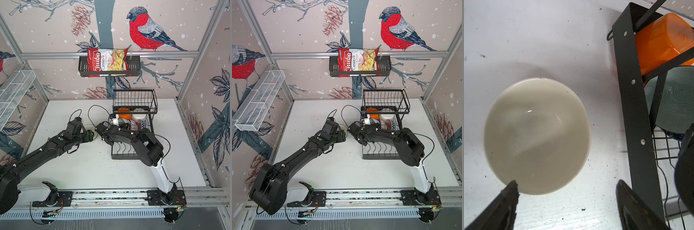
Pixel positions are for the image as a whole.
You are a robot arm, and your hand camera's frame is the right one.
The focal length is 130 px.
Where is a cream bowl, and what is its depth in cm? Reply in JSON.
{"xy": [537, 135], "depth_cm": 19.7}
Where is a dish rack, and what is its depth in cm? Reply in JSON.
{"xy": [636, 99], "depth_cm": 21.8}
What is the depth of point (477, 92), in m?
0.196
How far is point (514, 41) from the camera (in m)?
0.232
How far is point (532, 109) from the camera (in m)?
0.181
